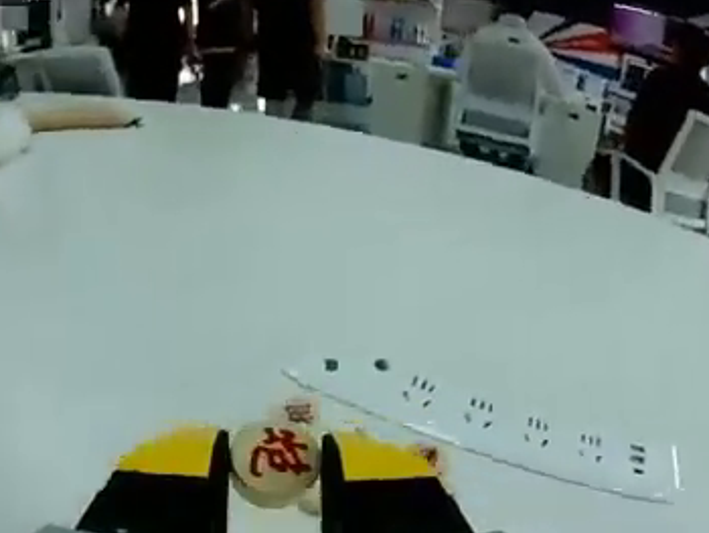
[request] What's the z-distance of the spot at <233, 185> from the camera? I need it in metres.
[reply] 0.519 m
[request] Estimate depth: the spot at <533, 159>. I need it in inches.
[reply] 83.2 in
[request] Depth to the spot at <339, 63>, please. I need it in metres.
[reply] 2.916 m
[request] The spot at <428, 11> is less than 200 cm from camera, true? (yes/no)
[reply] no
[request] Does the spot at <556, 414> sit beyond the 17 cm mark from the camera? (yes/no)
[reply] yes
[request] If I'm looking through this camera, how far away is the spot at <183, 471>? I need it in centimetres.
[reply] 7.7 cm
